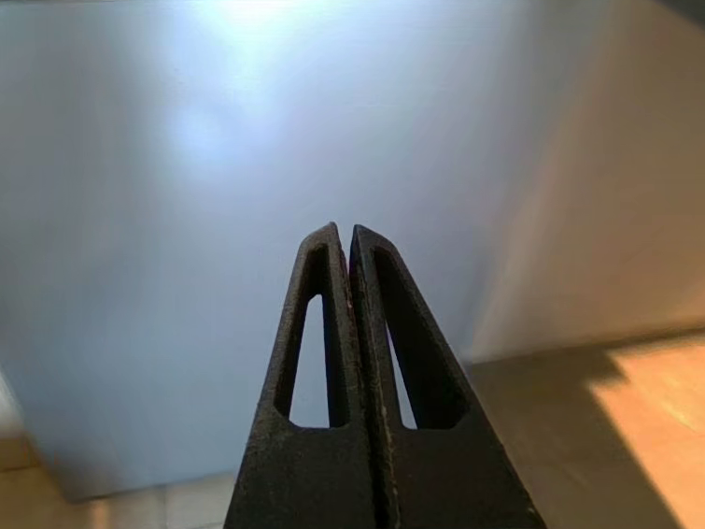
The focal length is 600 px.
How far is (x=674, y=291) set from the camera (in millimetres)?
1119

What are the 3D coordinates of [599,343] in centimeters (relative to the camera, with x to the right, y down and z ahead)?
(48.1, 15.4, 124.9)

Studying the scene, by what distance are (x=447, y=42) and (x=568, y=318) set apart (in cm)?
66.8

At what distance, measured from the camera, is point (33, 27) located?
0.421 m

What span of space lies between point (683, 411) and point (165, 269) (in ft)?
3.231

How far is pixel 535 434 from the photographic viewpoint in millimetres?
1089

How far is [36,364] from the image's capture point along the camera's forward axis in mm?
659

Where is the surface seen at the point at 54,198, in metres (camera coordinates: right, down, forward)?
(-0.268, -0.060, 0.522)

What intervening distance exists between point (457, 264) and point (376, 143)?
0.733 feet

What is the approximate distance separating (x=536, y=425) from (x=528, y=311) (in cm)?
22.2

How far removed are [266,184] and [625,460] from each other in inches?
32.80

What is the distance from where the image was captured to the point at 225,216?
0.596 meters

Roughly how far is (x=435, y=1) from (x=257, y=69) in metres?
0.159

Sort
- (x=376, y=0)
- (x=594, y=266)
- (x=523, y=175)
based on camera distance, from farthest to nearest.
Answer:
(x=594, y=266), (x=523, y=175), (x=376, y=0)

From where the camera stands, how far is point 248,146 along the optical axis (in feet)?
1.805

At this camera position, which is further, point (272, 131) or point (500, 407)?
point (500, 407)

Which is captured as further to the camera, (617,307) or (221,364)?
(617,307)

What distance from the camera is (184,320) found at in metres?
0.680

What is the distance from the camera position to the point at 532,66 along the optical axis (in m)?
0.591

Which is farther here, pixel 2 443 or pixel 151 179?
pixel 2 443

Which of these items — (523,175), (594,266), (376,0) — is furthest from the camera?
(594,266)

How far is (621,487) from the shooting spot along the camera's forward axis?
1.034m

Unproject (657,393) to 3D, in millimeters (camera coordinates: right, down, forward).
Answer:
(557, 237, 1178)
